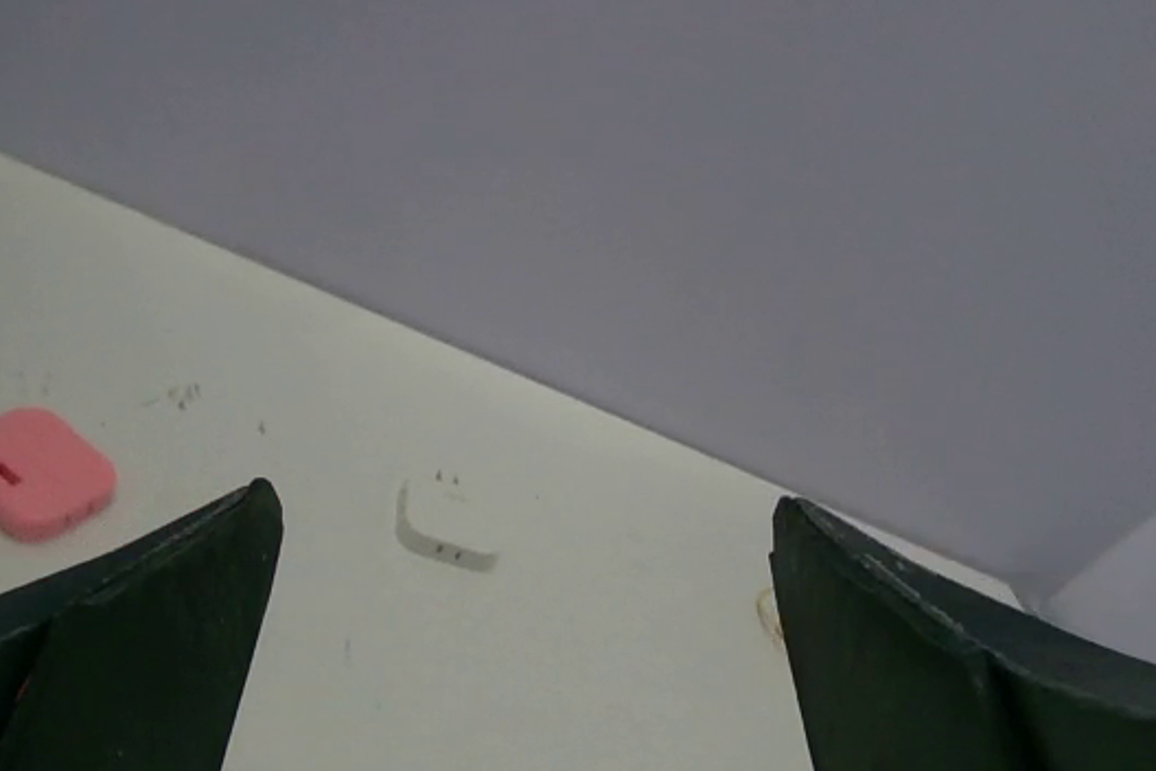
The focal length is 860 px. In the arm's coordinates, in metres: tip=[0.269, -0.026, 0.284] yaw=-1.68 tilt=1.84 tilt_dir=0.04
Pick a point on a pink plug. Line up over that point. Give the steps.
Pink plug: pixel (22, 469)
Where the gripper would land: below the image
Gap right in the image ≈ -0.142 m
Gap up in the image ≈ 0.202 m
Image right, in the arm's axes = (cos(yaw), sin(yaw)) = (cos(-1.68), sin(-1.68)) = (-0.109, -0.994)
Image up, in the arm's axes = (-sin(yaw), cos(yaw)) = (0.994, -0.109)
Move = gap right × image right + gap up × image up = -0.142 × (-0.109, -0.994) + 0.202 × (0.994, -0.109) = (0.216, 0.119) m
Target = tip + move = (0.269, -0.026) + (0.216, 0.119) = (0.485, 0.093) m
Length of the move = √(0.216² + 0.119²) = 0.247 m
Lined up already (within 0.02 m)? 0.247 ≥ 0.02, so no
